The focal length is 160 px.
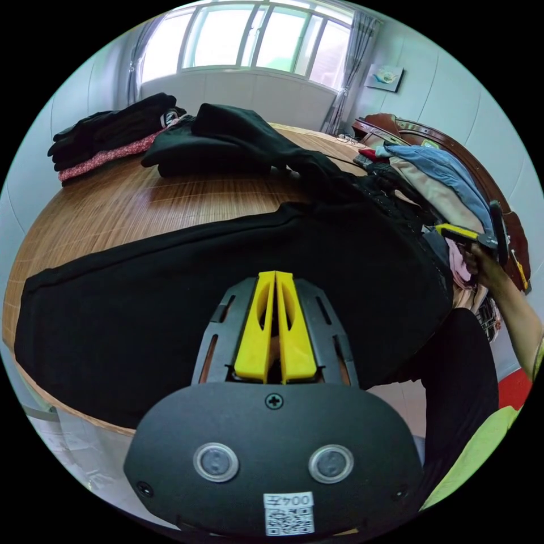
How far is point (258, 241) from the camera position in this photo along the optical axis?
292 mm

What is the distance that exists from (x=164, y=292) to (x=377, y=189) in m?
0.947

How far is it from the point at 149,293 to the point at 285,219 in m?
0.299

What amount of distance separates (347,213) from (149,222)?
1.615 feet

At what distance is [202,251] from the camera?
0.857 ft

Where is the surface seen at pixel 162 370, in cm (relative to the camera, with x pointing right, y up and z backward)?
(-14.7, -12.4, -16.1)

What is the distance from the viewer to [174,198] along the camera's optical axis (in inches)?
14.66

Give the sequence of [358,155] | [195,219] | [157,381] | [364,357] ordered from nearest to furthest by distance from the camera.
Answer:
[157,381] < [364,357] < [195,219] < [358,155]

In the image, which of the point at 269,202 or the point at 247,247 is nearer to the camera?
the point at 247,247

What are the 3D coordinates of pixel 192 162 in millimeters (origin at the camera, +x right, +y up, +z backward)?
(-261, 370, -398)

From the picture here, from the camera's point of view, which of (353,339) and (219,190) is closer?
(353,339)

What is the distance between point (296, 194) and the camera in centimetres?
45.9

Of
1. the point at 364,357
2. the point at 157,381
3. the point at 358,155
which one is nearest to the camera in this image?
the point at 157,381

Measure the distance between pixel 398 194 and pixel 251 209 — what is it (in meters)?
0.927

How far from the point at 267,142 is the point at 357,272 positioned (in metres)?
0.460

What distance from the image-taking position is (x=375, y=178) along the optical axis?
0.674 meters

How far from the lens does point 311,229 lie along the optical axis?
1.090 feet

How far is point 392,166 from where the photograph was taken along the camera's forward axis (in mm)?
740

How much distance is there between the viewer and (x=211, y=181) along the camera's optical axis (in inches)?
17.33

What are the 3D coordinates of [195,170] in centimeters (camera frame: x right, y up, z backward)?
(-26.2, 36.0, -43.2)

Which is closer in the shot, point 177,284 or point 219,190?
point 177,284

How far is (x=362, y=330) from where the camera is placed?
0.238 m

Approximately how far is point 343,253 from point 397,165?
106.1 cm
